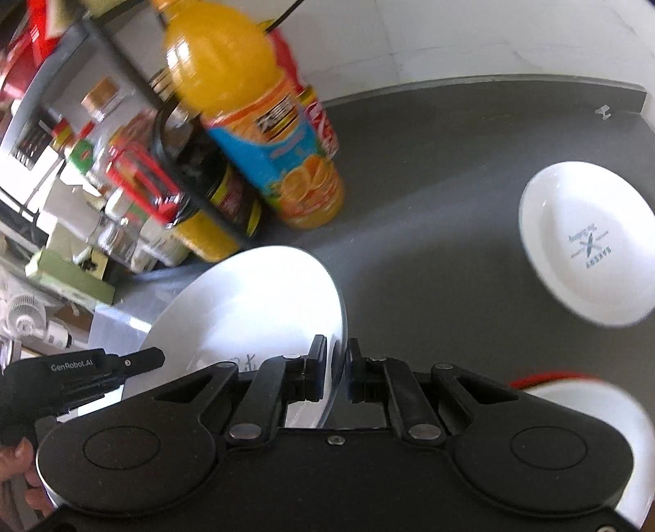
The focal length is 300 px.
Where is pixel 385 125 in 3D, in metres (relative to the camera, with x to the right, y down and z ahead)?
(0.064, -0.195, 0.373)

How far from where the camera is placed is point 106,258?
1.484 feet

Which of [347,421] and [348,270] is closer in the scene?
[347,421]

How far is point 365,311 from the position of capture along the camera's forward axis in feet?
0.91

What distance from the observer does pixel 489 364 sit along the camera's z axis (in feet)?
0.73

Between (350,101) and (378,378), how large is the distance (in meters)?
0.36

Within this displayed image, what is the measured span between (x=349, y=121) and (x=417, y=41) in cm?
14.7

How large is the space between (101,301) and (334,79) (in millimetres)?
504

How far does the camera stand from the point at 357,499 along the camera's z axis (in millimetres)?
39

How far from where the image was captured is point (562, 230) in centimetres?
23.5

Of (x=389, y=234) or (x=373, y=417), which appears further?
(x=389, y=234)

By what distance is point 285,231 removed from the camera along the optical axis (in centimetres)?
34.8

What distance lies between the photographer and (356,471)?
0.150 ft

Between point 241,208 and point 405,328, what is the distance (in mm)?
200

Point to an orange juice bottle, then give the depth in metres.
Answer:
(262, 123), 0.206 metres

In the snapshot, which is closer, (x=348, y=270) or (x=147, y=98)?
(x=147, y=98)

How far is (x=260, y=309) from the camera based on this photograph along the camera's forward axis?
198 millimetres

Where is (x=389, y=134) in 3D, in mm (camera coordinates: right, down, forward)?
(68, -178, 364)

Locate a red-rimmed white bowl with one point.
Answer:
(594, 405)
